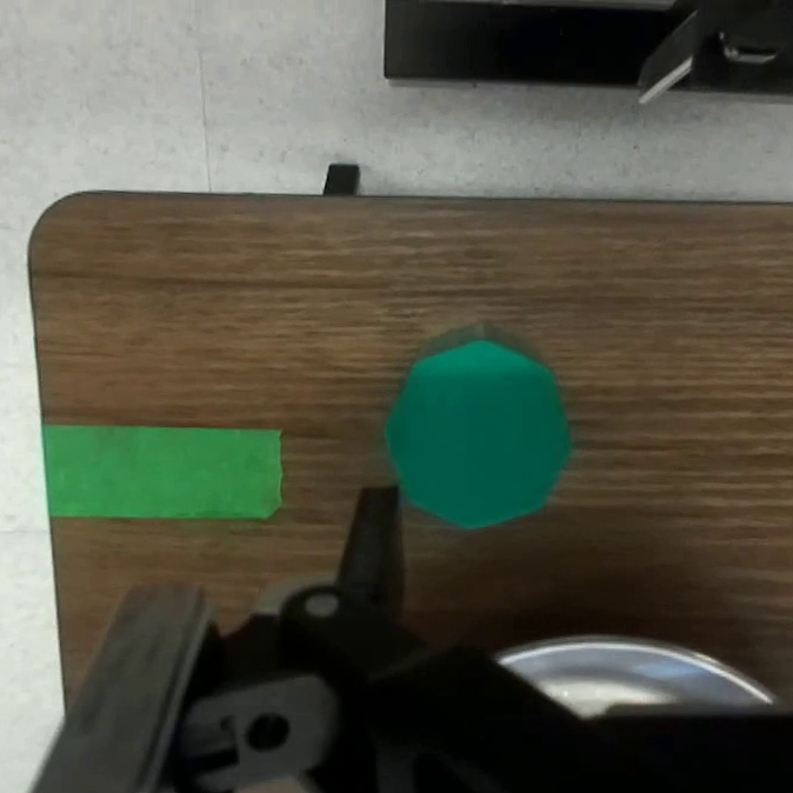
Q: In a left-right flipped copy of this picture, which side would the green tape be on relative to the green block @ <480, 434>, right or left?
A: right
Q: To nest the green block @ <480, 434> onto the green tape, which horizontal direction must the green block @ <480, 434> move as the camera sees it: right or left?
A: left
